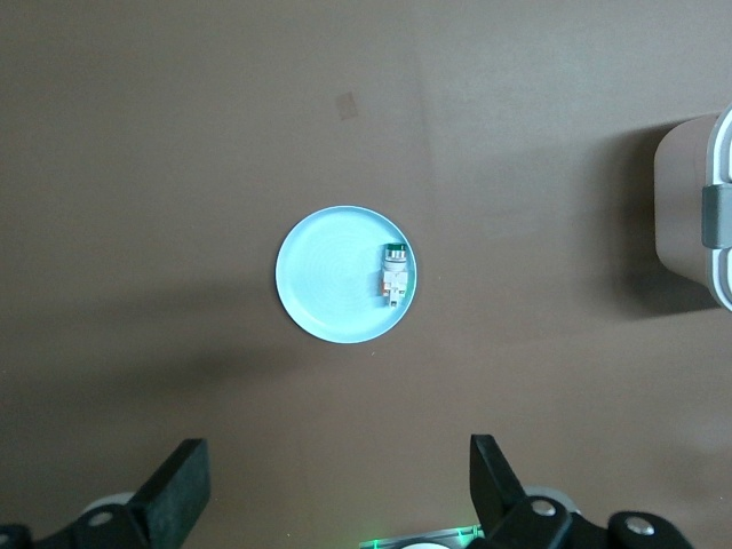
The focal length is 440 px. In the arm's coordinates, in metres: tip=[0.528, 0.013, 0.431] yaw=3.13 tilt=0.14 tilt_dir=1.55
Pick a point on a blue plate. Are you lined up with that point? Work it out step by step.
Blue plate: pixel (332, 254)
Spot straight below the gripper: (362, 252)
Gap right in the image ~ -0.041 m
Gap up in the image ~ -0.002 m
Image right, in the arm's axes = (cos(yaw), sin(yaw)) = (cos(3.13), sin(3.13)) = (-1.000, 0.012)
Image up, in the arm's axes = (-sin(yaw), cos(yaw)) = (-0.012, -1.000)
Move = gap right * image right + gap up * image up = -0.041 * (-1.000, 0.012) + (-0.002) * (-0.012, -1.000) = (0.041, 0.002) m
Target = tip + move = (0.528, 0.013) + (0.041, 0.002) = (0.569, 0.015) m
Length of the move = sqrt(0.041**2 + 0.002**2) = 0.041 m
Lined up (within 0.02 m)? 0.041 >= 0.02, so no
